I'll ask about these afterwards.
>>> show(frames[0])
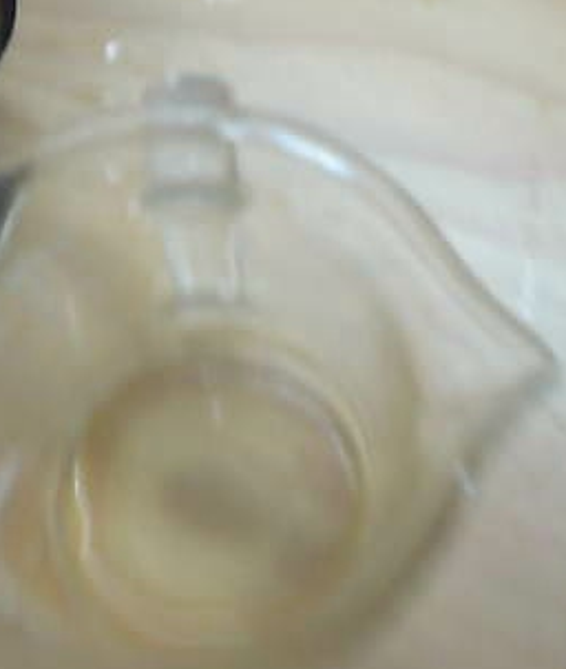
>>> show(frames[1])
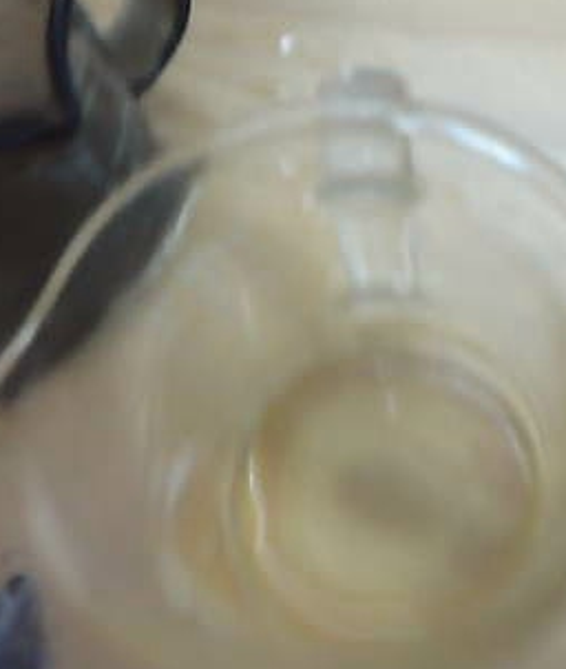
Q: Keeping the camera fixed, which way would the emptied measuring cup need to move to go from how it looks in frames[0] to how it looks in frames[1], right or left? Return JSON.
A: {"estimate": "right"}
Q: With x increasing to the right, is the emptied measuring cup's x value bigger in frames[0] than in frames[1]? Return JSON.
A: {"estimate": "no"}
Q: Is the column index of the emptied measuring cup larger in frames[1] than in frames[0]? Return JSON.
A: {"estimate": "yes"}
